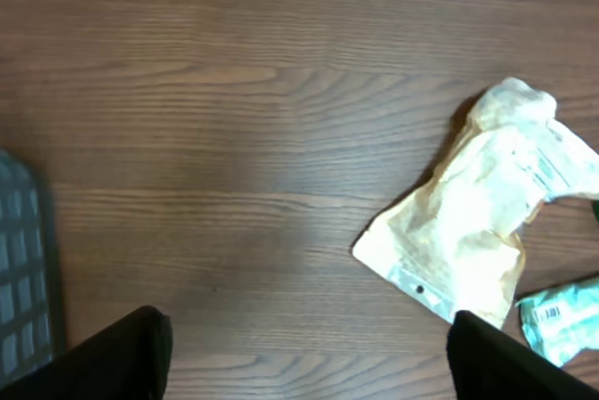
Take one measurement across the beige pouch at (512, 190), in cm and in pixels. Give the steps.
Physical span ≈ 20.7 cm
Opposite edges: (418, 299), (567, 129)
Span in pixels = √((567 - 418)² + (299 - 129)²) = 226 px
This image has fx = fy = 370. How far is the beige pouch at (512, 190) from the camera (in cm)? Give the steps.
Distance from the camera = focal length · physical span / span in pixels = 370 · 20.7 / 226 = 33.9 cm
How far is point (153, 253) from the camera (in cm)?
36.0
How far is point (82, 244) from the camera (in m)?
0.357
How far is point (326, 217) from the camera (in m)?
0.368
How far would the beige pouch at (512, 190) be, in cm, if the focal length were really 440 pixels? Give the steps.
Distance from the camera = focal length · physical span / span in pixels = 440 · 20.7 / 226 = 40.3 cm
